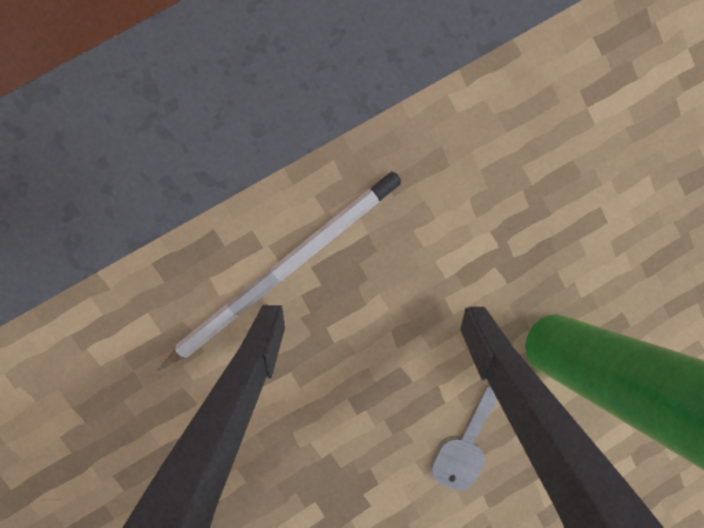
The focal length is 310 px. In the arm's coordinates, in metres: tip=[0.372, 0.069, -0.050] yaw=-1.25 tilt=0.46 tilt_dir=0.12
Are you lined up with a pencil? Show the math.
Pencil: pixel (283, 268)
Where the gripper would land: (368, 310)
Error right in the image ≈ -0.040 m
Error up in the image ≈ 0.021 m
Image right, in the arm's axes = (cos(yaw), sin(yaw)) = (cos(-1.25), sin(-1.25)) = (0.315, -0.949)
Image up, in the arm's axes = (-sin(yaw), cos(yaw)) = (0.949, 0.315)
Move = error right * image right + error up * image up = -0.040 * (0.315, -0.949) + 0.021 * (0.949, 0.315) = (0.007, 0.045) m
Target = tip + move = (0.372, 0.069) + (0.007, 0.045) = (0.379, 0.114) m
Length of the move = sqrt(0.007^2 + 0.045^2) = 0.046 m
Lined up (within 0.02 m)? 0.046 >= 0.02, so no
